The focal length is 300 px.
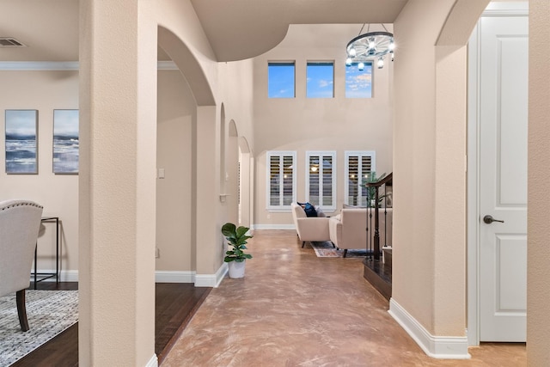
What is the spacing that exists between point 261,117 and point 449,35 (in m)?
7.39

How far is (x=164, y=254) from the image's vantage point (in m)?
3.79

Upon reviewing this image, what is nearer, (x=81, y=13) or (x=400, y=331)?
(x=81, y=13)

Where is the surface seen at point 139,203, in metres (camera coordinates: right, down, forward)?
(-0.76, 0.11, 1.71)

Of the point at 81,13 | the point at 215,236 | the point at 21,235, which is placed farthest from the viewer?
the point at 215,236

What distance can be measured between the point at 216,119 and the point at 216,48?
806 millimetres

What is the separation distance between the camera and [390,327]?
8.46ft

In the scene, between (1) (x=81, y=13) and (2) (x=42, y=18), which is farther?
(2) (x=42, y=18)

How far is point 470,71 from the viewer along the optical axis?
7.38 feet

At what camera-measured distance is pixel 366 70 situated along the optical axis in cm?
936

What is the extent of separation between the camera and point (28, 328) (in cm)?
249

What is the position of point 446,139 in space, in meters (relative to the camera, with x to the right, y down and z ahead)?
(1.23, -0.31, 2.17)

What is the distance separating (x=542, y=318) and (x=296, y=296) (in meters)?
2.42

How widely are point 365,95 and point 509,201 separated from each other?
7715 mm

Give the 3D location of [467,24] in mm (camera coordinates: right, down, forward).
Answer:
(1300, -1076, 2049)

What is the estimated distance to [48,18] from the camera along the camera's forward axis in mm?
2797

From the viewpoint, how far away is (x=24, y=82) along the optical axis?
3.87 metres

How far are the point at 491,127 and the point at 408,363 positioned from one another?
1.78 m

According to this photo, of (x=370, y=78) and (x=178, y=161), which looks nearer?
(x=178, y=161)

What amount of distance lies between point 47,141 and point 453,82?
4.54m

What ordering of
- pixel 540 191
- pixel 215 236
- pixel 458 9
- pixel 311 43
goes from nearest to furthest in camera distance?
pixel 540 191
pixel 458 9
pixel 215 236
pixel 311 43

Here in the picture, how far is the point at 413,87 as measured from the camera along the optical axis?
251 centimetres

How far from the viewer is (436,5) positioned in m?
2.16
